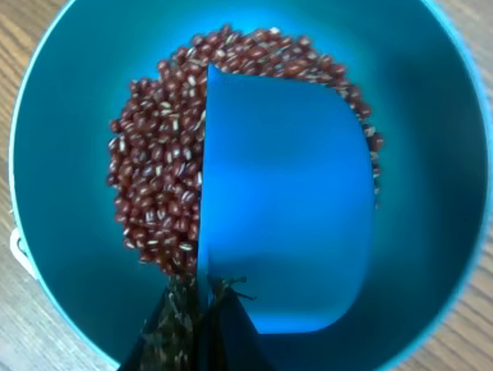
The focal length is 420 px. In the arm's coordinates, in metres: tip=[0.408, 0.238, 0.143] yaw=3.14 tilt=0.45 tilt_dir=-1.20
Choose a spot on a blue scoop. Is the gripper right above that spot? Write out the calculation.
Blue scoop: at (290, 206)
Going straight down, the gripper lands at: (254, 208)
Offset right in the image ~ 0.019 m
Offset up in the image ~ 0.021 m
Image right, in the arm's axes = (cos(yaw), sin(yaw)) = (cos(3.14), sin(3.14)) = (-1.000, 0.002)
Image up, in the arm's axes = (-sin(yaw), cos(yaw)) = (-0.002, -1.000)
Move = offset right * image right + offset up * image up = 0.019 * (-1.000, 0.002) + 0.021 * (-0.002, -1.000) = (-0.019, -0.021) m
Target = tip + move = (0.408, 0.238) + (-0.019, -0.021) = (0.389, 0.217) m
Length of the move = sqrt((-0.019)**2 + (-0.021)**2) = 0.028 m
Lined up (within 0.02 m)? 0.028 >= 0.02, so no
